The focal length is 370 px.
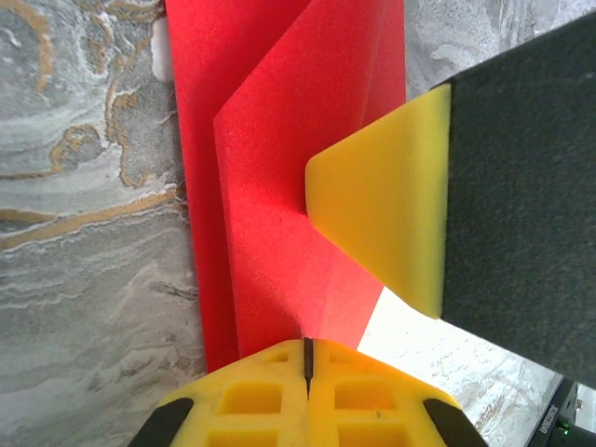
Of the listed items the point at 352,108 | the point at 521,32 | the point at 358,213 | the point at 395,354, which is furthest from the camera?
the point at 521,32

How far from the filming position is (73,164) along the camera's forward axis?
0.067m

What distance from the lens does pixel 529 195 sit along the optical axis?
5.0 cm

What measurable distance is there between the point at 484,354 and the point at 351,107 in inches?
7.74

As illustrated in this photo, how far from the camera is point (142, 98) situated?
75 mm

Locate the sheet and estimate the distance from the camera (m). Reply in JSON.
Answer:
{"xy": [279, 186], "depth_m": 0.086}

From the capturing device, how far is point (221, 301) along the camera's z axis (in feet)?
0.278

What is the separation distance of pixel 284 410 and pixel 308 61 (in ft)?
0.251

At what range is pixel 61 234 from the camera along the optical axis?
6.7 centimetres

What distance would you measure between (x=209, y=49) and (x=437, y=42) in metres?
0.114

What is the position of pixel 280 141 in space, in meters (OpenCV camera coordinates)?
(-0.005, -0.019, 0.086)

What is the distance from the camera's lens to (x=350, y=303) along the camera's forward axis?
0.363 ft

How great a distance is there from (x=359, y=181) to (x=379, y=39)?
0.218 feet

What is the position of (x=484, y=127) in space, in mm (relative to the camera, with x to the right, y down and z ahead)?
(25, -14, 51)

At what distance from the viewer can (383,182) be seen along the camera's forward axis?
0.061 m

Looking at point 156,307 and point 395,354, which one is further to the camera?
point 395,354

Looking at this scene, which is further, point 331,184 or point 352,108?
point 352,108

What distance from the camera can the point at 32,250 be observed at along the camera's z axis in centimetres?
6.4
